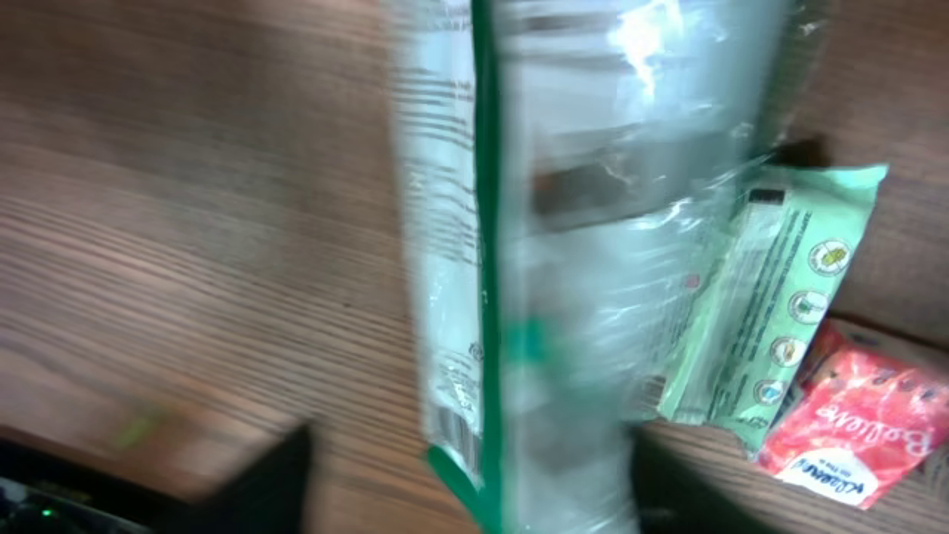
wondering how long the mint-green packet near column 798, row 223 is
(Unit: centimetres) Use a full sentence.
The length of the mint-green packet near column 798, row 223 is about 10.2 centimetres.
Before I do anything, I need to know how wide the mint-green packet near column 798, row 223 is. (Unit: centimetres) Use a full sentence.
The mint-green packet near column 798, row 223 is approximately 3.8 centimetres in width.
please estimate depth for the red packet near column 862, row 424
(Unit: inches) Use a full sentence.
In this image, the depth of the red packet near column 862, row 424 is roughly 7.1 inches.
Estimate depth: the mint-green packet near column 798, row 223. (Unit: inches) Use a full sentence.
From where the picture was taken, the mint-green packet near column 798, row 223 is about 6.2 inches away.
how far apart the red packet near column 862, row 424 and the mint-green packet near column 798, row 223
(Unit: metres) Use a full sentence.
From the red packet near column 862, row 424 to the mint-green packet near column 798, row 223 it is 0.088 metres.
